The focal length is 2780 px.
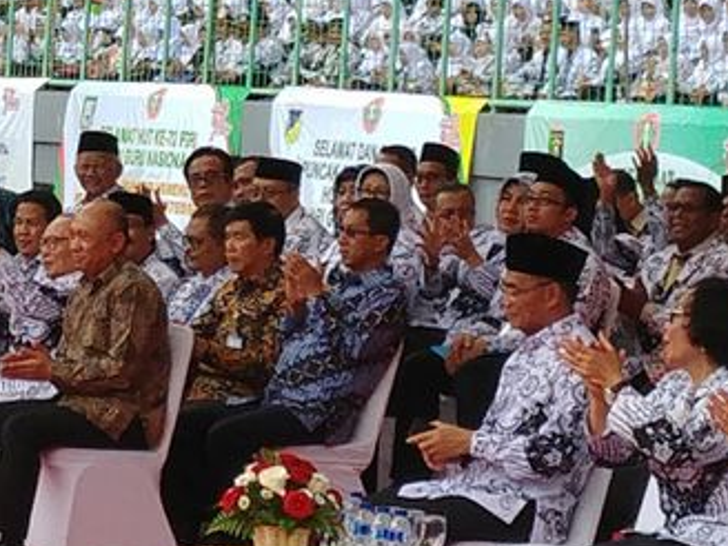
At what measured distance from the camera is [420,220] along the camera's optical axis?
40.8 ft

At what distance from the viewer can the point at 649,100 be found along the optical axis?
1652 centimetres

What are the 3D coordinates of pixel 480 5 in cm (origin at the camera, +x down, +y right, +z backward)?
(-172, 75, -1782)

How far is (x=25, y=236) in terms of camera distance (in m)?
11.6

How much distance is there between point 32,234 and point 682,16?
19.6ft

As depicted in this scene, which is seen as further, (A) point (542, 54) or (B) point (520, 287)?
(A) point (542, 54)

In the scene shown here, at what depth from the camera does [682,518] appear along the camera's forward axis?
771 centimetres

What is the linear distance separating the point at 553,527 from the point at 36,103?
12.9 metres

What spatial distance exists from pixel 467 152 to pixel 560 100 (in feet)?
2.18

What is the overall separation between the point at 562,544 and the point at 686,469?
0.75m

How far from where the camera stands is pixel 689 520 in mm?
7662

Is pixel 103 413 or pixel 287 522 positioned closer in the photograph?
pixel 287 522

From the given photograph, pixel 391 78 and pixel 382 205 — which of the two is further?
pixel 391 78

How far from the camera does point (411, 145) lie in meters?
17.6

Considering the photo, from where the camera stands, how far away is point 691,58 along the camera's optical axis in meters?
16.4

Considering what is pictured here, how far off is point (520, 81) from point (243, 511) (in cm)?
1007

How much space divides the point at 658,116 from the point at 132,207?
540 cm

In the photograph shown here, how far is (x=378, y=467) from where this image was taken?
11.2m

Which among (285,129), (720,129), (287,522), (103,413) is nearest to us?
(287,522)

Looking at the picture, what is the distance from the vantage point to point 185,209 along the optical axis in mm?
18733

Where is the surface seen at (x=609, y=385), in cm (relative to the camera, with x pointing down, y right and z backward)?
(31, 68, -775)

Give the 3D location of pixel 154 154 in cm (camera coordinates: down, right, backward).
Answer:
(-84, -149, -1968)

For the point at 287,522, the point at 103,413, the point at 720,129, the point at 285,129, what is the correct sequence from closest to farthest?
the point at 287,522 → the point at 103,413 → the point at 720,129 → the point at 285,129
